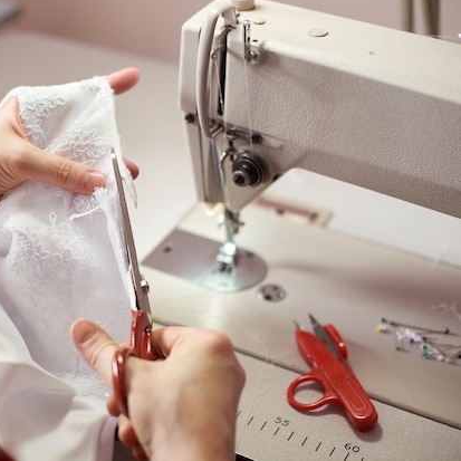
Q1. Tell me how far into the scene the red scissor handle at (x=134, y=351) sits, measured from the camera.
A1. Its depth is about 90.2 centimetres.

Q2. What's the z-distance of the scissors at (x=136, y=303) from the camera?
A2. Roughly 94.6 centimetres from the viewpoint.

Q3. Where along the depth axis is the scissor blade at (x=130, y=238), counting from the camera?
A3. Roughly 93.1 centimetres.

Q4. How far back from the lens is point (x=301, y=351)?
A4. 104.2 centimetres or so.

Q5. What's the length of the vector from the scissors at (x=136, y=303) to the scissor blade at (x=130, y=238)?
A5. 5.0 centimetres or so.

